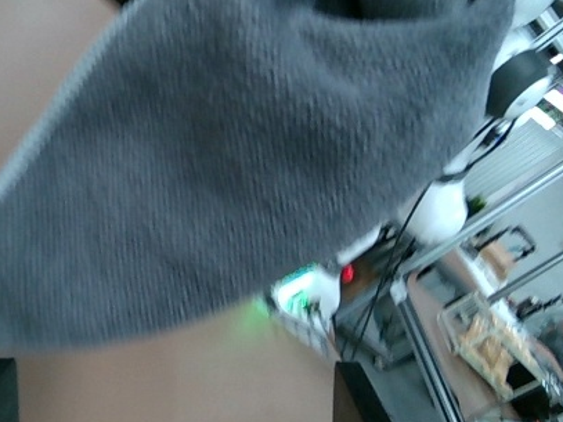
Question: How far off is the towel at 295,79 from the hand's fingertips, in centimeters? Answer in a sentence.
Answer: The towel at 295,79 lies roughly 9.5 cm from the fingertips.

